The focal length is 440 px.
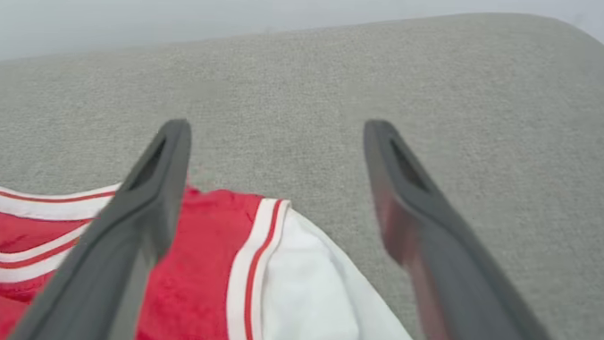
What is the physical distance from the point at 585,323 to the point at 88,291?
237mm

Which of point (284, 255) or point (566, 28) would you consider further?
point (566, 28)

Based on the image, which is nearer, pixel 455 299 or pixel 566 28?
pixel 455 299

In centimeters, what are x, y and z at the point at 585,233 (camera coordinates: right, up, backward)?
(15.8, -3.5, -25.8)

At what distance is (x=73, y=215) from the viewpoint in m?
0.27

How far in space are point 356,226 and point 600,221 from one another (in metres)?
0.14

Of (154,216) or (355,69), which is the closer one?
(154,216)

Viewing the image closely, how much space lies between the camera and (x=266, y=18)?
613mm

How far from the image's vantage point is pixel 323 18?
0.62 m

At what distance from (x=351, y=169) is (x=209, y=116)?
0.12 meters

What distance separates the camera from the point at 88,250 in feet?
0.23

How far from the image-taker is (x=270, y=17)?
611 millimetres

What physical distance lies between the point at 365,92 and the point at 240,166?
122 millimetres

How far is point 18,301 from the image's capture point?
0.733 ft

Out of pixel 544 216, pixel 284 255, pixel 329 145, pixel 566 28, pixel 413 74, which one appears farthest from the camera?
pixel 566 28

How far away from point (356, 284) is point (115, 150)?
196mm

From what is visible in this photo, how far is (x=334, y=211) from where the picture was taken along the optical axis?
268 mm

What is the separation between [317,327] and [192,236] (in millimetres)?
87

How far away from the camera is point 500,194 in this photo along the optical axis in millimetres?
277

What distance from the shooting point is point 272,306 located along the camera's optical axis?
212mm

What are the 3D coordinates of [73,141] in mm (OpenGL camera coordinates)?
(-175, 21, -322)

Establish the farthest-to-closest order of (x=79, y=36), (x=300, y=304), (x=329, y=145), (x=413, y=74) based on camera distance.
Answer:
1. (x=79, y=36)
2. (x=413, y=74)
3. (x=329, y=145)
4. (x=300, y=304)

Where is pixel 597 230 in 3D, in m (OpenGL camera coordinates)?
(0.166, -0.033, -0.260)
